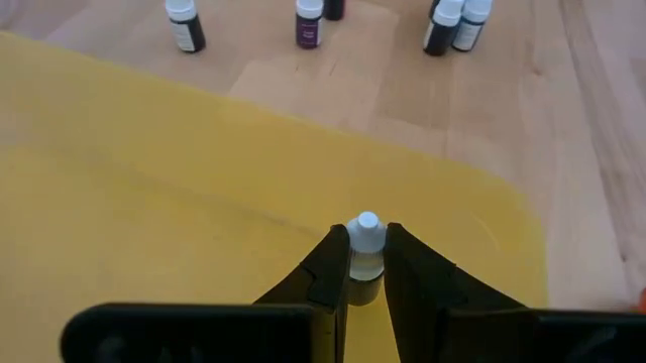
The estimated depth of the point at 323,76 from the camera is 22.5 cm.
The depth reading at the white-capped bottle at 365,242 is 9.9 cm.
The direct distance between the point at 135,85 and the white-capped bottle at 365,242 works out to 18.9 cm.
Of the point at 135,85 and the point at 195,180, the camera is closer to the point at 195,180.
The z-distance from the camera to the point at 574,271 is 16.0 cm.
